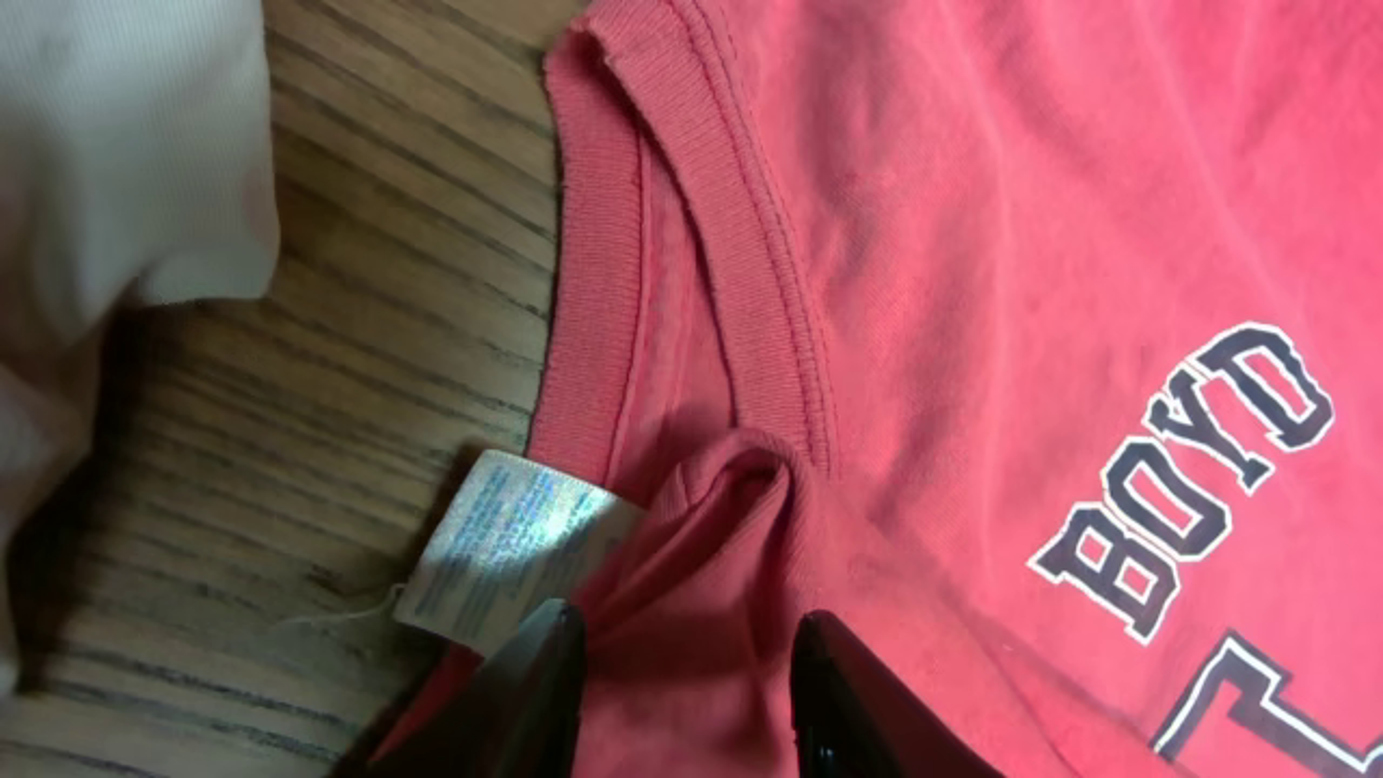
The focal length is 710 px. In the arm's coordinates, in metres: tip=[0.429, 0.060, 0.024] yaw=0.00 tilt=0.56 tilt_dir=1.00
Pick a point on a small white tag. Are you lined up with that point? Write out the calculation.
Small white tag: pixel (534, 526)
Spot straight below the gripper: (641, 590)
Offset right in the picture ≈ -0.018 m
Offset up in the picture ≈ 0.011 m
Picture right, in the arm's axes = (cos(yaw), sin(yaw)) = (cos(0.00), sin(0.00)) = (1.000, 0.000)
Picture up, in the arm's axes = (-sin(yaw), cos(yaw)) = (0.000, 1.000)
Move = offset right × picture right + offset up × picture up = -0.018 × (1.000, 0.000) + 0.011 × (0.000, 1.000) = (-0.018, 0.011) m
Goal = tip + move = (0.429, 0.060) + (-0.018, 0.011) = (0.411, 0.071) m
Distance to move = √((-0.018)² + 0.011²) = 0.021 m
Lined up (within 0.02 m)? 0.021 ≥ 0.02, so no
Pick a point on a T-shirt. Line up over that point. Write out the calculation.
T-shirt: pixel (967, 374)
Spot straight below the gripper: (641, 590)
Offset right in the picture ≈ 0.071 m
Offset up in the picture ≈ 0.038 m
Picture right, in the arm's axes = (cos(yaw), sin(yaw)) = (cos(0.00), sin(0.00)) = (1.000, 0.000)
Picture up, in the arm's axes = (-sin(yaw), cos(yaw)) = (0.000, 1.000)
Move = offset right × picture right + offset up × picture up = 0.071 × (1.000, 0.000) + 0.038 × (0.000, 1.000) = (0.071, 0.038) m
Goal = tip + move = (0.429, 0.060) + (0.071, 0.038) = (0.500, 0.098) m
Distance to move = √(0.071² + 0.038²) = 0.081 m
Already lined up (within 0.02 m)? 0.081 ≥ 0.02, so no
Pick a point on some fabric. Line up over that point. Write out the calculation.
Fabric: pixel (137, 169)
Spot straight below the gripper: (641, 590)
Offset right in the picture ≈ -0.065 m
Offset up in the picture ≈ 0.058 m
Picture right, in the arm's axes = (cos(yaw), sin(yaw)) = (cos(0.00), sin(0.00)) = (1.000, 0.000)
Picture up, in the arm's axes = (-sin(yaw), cos(yaw)) = (0.000, 1.000)
Move = offset right × picture right + offset up × picture up = -0.065 × (1.000, 0.000) + 0.058 × (0.000, 1.000) = (-0.065, 0.058) m
Goal = tip + move = (0.429, 0.060) + (-0.065, 0.058) = (0.364, 0.118) m
Distance to move = √((-0.065)² + 0.058²) = 0.087 m
Already lined up (within 0.02 m)? 0.087 ≥ 0.02, so no
